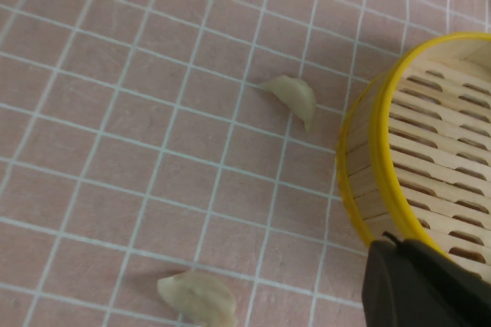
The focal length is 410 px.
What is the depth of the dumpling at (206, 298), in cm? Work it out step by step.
True span ≈ 5.5 cm
Opposite edges: (162, 298), (234, 298)
Apparent span = 234 − 162 = 72 px
Depth = focal length × true span ÷ apparent span = 410 × 5.5 ÷ 72 = 31.3 cm
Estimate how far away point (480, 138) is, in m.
0.38
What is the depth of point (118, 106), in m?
0.34
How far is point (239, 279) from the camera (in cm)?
32.1
